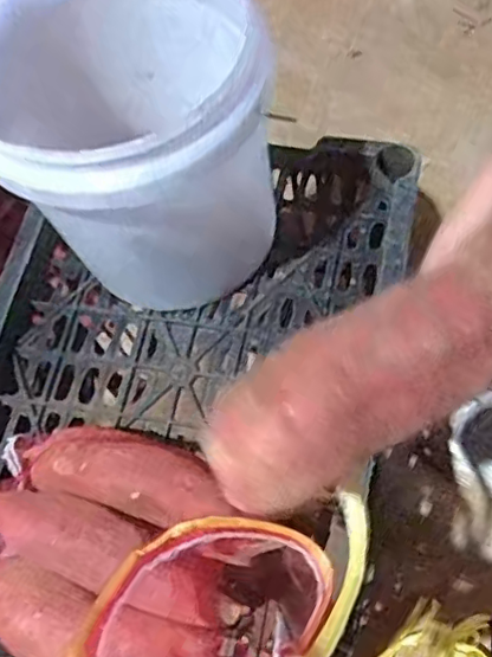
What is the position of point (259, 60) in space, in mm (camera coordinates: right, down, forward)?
(13, -162, 457)

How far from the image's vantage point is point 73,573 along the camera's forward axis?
0.441 m

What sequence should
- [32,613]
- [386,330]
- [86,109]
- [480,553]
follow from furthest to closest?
[480,553] > [86,109] > [32,613] > [386,330]

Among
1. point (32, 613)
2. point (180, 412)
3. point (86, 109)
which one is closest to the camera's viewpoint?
point (32, 613)

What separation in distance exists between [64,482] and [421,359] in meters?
0.295

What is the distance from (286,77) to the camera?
110.6 centimetres

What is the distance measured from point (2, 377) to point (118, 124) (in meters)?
0.242

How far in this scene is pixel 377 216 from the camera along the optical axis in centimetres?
62.3

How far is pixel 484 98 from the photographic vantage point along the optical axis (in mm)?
1050

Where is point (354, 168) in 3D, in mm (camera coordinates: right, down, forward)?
(107, -147, 662)

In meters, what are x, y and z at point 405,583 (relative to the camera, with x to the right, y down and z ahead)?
(0.181, 0.292, 0.709)

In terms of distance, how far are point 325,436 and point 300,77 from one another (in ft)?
3.102

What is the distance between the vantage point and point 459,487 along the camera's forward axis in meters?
0.743

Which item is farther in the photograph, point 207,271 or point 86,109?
point 86,109

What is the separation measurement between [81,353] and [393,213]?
296mm

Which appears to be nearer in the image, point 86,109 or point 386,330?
point 386,330

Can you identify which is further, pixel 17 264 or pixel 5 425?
pixel 17 264

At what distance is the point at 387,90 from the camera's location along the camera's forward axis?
1.099 metres

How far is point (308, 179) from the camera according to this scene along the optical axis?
2.226ft

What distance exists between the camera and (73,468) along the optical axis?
46.4cm

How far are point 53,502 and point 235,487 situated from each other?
23.4cm

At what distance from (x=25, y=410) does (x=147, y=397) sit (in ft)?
0.339

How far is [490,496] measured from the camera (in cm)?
72.7
